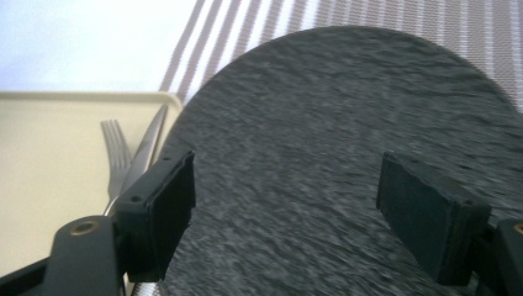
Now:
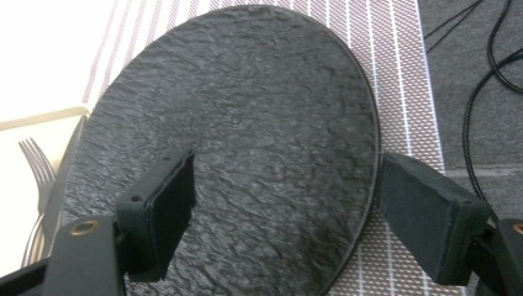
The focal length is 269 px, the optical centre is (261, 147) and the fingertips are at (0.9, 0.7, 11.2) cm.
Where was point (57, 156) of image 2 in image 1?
[135, 141]
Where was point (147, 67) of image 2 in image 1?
[250, 70]
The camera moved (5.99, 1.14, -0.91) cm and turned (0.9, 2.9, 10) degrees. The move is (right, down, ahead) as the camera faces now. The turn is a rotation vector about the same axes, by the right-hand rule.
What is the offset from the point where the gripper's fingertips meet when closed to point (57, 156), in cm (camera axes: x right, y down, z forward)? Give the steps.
In image 1: (135, 141)
Lens distortion: small
Without the rotation = (135, 141) rotated by (-0.9, -2.9, -10) degrees = (119, 169)
Parallax in x = 119 - 57 = 62 px
Pixels from centre = 119 - 261 = -142 px
Depth = (focal length * move right - pixels from centre * move ahead) / parallax = (269 * 5.99 - (-142) * (-0.91)) / 62 = (1611.31 - 129.22) / 62 = 1482.09 / 62 = 23.9 cm
Right of the camera ≈ -18.3 cm
Down from the camera ≈ 0.7 cm
From the fingertips = (right, down, depth) - fingertips = (-18.3, 0.7, 23.9) - (0.9, 0.7, 11.2) = (-19.2, 0.0, 12.7) cm
Between the fingers? no
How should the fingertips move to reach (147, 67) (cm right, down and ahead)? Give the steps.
In image 1: (250, 70)
Lens distortion: small
Without the rotation = (250, 70) rotated by (-0.9, -2.9, -10) degrees = (224, 78)
Parallax in x = 224 - 147 = 77 px
Pixels from centre = 224 - 261 = -37 px
Depth = (focal length * move right - pixels from centre * move ahead) / parallax = (269 * 5.99 - (-37) * (-0.91)) / 77 = (1611.31 - 33.67) / 77 = 1577.64 / 77 = 20.5 cm
Right of the camera = (x - centre x) * depth / focal length = (147 - 261) * 20.5 / 269 = -8.7 cm
Down from the camera = (y - centre y) * depth / focal length = (67 - 147) * 20.5 / 269 = -6.1 cm
From the fingertips = (right, down, depth) - fingertips = (-8.7, -6.1, 20.5) - (0.9, 0.7, 11.2) = (-9.6, -6.8, 9.3) cm
Between the fingers? no
